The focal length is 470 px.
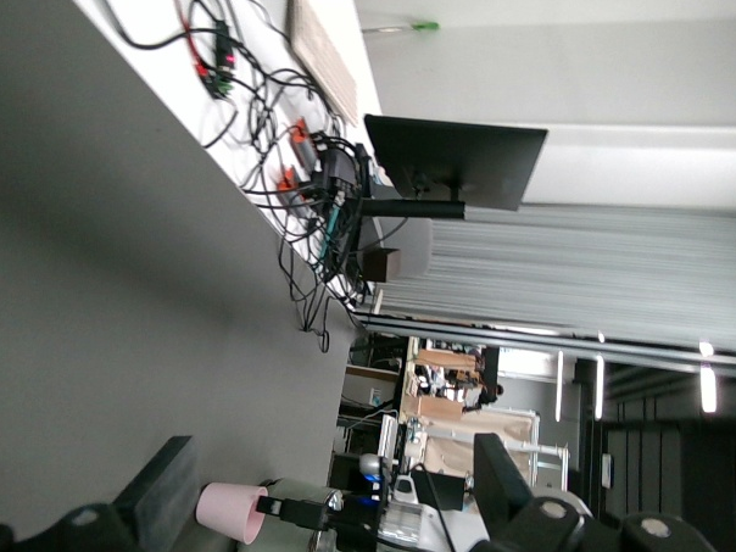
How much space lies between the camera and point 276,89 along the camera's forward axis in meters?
0.818

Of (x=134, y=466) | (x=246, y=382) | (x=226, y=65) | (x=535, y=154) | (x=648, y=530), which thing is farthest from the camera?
(x=535, y=154)

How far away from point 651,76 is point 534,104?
0.542m

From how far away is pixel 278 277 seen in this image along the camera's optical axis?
0.881 metres

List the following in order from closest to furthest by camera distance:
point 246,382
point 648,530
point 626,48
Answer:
point 648,530 < point 246,382 < point 626,48

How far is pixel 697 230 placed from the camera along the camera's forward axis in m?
2.426

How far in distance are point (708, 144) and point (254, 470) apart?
2.300 meters

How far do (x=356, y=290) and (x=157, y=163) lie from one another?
2.870 ft

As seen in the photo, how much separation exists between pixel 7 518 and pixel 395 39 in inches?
104.06

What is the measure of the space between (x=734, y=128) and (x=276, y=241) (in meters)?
2.227

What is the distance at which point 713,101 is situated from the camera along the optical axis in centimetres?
214.2

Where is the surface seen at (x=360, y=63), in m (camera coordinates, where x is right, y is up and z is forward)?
(-0.022, 0.587, 1.316)

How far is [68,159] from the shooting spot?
420 millimetres

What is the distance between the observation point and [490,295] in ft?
8.248

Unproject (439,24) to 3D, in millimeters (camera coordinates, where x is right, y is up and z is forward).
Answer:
(373, 1313, 2482)

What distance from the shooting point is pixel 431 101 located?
7.902ft

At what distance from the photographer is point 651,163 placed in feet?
7.270

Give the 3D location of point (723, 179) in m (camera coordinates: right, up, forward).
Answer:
(1.687, 0.457, 2.236)

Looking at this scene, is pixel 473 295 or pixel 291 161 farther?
pixel 473 295

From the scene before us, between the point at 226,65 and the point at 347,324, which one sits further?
the point at 347,324

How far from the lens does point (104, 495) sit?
0.491 meters

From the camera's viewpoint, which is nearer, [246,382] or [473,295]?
[246,382]

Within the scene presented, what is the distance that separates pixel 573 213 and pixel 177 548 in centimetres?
248.1
